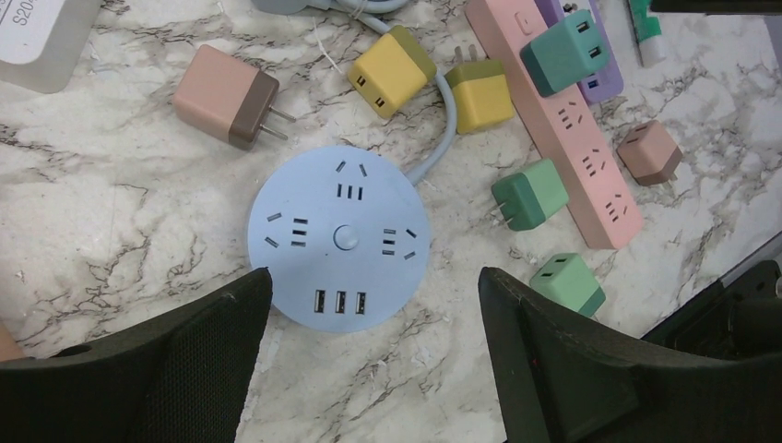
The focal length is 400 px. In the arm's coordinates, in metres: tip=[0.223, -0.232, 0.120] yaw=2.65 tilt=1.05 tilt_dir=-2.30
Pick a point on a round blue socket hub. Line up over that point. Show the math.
Round blue socket hub: at (337, 230)
Where the gripper would land: (324, 276)
Offset right in the picture ≈ 0.006 m
Offset up in the picture ≈ 0.026 m
Picture right, in the arm's axes = (cos(yaw), sin(yaw)) = (cos(2.65), sin(2.65)) = (-0.882, 0.472)
Picture up, in the arm's axes = (-sin(yaw), cos(yaw)) = (-0.472, -0.882)
Move = offset right × picture right + offset up × picture up = 0.006 × (-0.882, 0.472) + 0.026 × (-0.472, -0.882) = (-0.018, -0.020) m
Target = tip + move = (0.223, -0.232) + (-0.018, -0.020) = (0.205, -0.252) m
Distance to move = √((-0.018)² + (-0.020)²) = 0.027 m
Lined up before moving (within 0.02 m)? 0.027 ≥ 0.02, so no
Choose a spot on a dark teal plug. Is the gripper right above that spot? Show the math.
Dark teal plug: at (565, 54)
Where the gripper would land: (324, 276)
Offset right in the picture ≈ 0.149 m
Offset up in the picture ≈ 0.146 m
Picture right, in the arm's axes = (cos(yaw), sin(yaw)) = (cos(2.65), sin(2.65)) = (-0.882, 0.472)
Picture up, in the arm's axes = (-sin(yaw), cos(yaw)) = (-0.472, -0.882)
Move = offset right × picture right + offset up × picture up = 0.149 × (-0.882, 0.472) + 0.146 × (-0.472, -0.882) = (-0.200, -0.058) m
Target = tip + move = (0.223, -0.232) + (-0.200, -0.058) = (0.023, -0.290) m
Distance to move = √((-0.200)² + (-0.058)²) = 0.208 m
Lined up (within 0.02 m)? 0.208 ≥ 0.02, so no
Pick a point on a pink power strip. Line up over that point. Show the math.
Pink power strip: at (506, 20)
Where the gripper would land: (324, 276)
Offset right in the picture ≈ 0.130 m
Offset up in the picture ≈ 0.187 m
Picture right, in the arm's axes = (cos(yaw), sin(yaw)) = (cos(2.65), sin(2.65)) = (-0.882, 0.472)
Picture up, in the arm's axes = (-sin(yaw), cos(yaw)) = (-0.472, -0.882)
Move = offset right × picture right + offset up × picture up = 0.130 × (-0.882, 0.472) + 0.187 × (-0.472, -0.882) = (-0.203, -0.104) m
Target = tip + move = (0.223, -0.232) + (-0.203, -0.104) = (0.020, -0.336) m
Distance to move = √((-0.203)² + (-0.104)²) = 0.228 m
Lined up before moving (within 0.02 m)? 0.228 ≥ 0.02, so no
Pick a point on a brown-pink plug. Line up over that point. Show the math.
Brown-pink plug: at (650, 152)
Where the gripper would land: (324, 276)
Offset right in the picture ≈ 0.285 m
Offset up in the picture ≈ 0.106 m
Picture right, in the arm's axes = (cos(yaw), sin(yaw)) = (cos(2.65), sin(2.65)) = (-0.882, 0.472)
Picture up, in the arm's axes = (-sin(yaw), cos(yaw)) = (-0.472, -0.882)
Move = offset right × picture right + offset up × picture up = 0.285 × (-0.882, 0.472) + 0.106 × (-0.472, -0.882) = (-0.301, 0.041) m
Target = tip + move = (0.223, -0.232) + (-0.301, 0.041) = (-0.078, -0.191) m
Distance to move = √((-0.301)² + 0.041²) = 0.304 m
Lined up before moving (within 0.02 m)? 0.304 ≥ 0.02, so no
